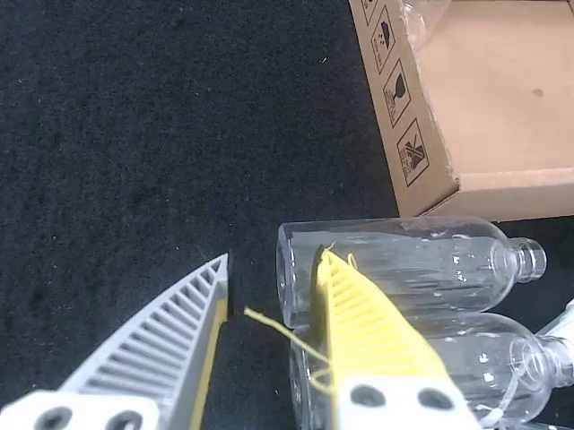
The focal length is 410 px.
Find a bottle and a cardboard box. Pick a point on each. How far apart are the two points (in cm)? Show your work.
Bottle: pixel (437, 264), depth ≈ 15.9 cm
Cardboard box: pixel (475, 107), depth ≈ 23.9 cm
Offset in the image plane ≈ 9.7 cm
Depth offset = 23.9 - 15.9 = 8.0 cm
Distance = sqrt(offset in the image plane^2 + depth offset^2) = sqrt(9.7^2 + 8.0^2) = 12.6 cm
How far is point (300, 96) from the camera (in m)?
0.236
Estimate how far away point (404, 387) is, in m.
0.079
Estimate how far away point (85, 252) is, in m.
0.191
